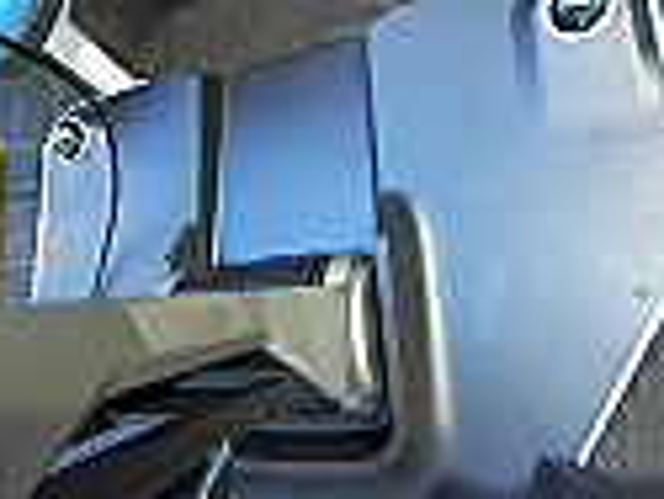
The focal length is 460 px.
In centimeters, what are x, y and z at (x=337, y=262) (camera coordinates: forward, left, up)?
(37.9, -0.4, -1.1)

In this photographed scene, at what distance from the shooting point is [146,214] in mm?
514

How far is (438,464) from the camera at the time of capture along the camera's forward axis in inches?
15.05

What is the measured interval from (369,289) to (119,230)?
31.5 cm

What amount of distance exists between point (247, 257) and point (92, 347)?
353 mm

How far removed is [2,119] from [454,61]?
3.154 feet

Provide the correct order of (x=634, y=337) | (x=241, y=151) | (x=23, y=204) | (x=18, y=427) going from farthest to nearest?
(x=23, y=204), (x=241, y=151), (x=634, y=337), (x=18, y=427)

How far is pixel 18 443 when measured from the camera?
11.1 cm

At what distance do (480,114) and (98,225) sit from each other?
43.0 cm

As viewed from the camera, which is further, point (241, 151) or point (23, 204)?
point (23, 204)

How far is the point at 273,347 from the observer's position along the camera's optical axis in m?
0.26

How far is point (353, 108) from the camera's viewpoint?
0.48 metres

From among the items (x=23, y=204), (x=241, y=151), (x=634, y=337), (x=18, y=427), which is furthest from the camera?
(x=23, y=204)

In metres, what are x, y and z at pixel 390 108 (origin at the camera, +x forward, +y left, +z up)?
(0.438, -0.054, 0.131)

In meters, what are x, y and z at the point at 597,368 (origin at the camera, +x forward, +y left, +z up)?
(0.359, -0.198, -0.090)

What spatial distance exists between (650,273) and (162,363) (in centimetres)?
35.4

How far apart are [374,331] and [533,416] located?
5.43 inches

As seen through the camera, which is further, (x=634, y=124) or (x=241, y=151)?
(x=241, y=151)

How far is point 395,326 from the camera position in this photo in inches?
15.62

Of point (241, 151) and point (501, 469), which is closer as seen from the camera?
point (501, 469)

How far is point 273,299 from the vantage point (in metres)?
0.26

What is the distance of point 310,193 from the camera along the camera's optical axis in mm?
482

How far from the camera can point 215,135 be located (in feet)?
1.71
